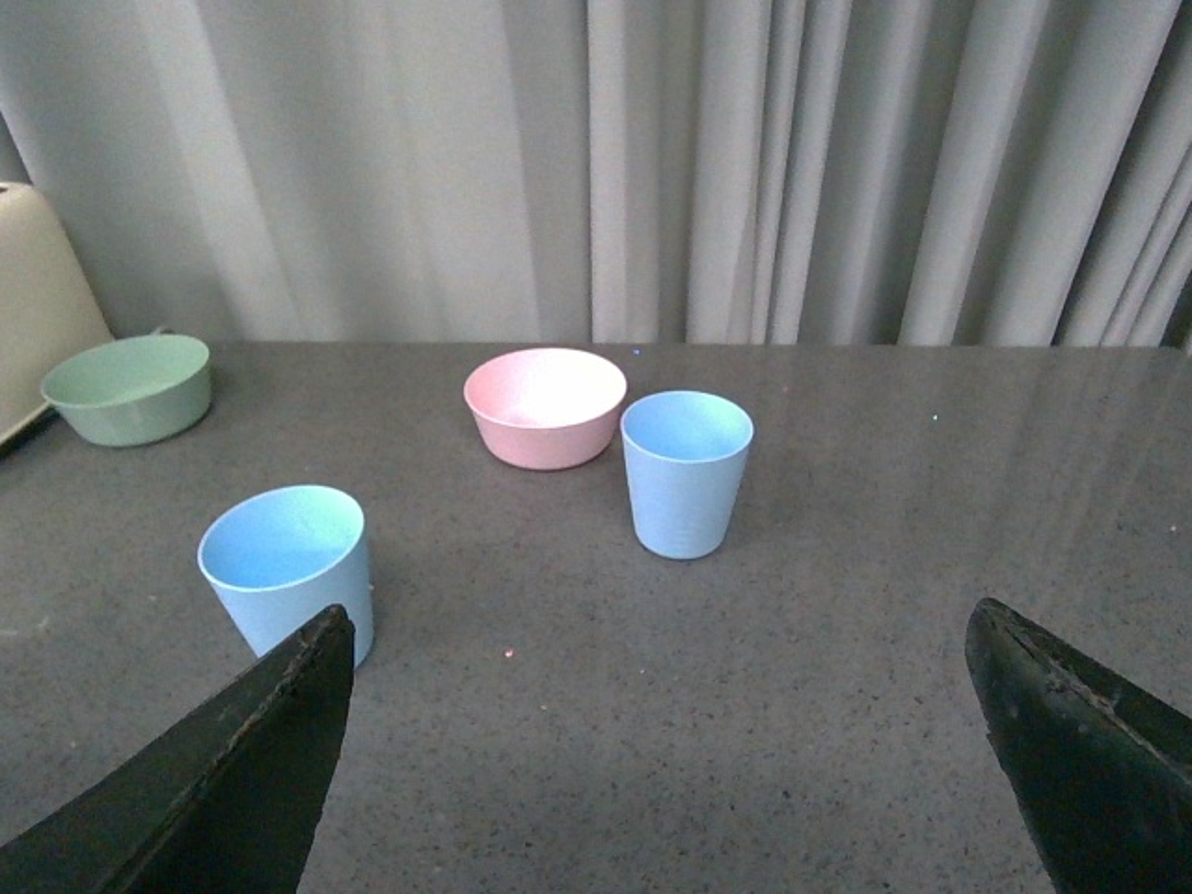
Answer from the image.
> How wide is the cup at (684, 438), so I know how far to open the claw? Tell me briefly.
Best guess: 2.6 in.
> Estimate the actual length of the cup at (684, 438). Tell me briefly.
4.1 in, roughly.
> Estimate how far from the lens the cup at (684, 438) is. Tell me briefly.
I'd estimate 18.7 in.
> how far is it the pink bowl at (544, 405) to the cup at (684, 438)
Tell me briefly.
My estimate is 6.5 in.
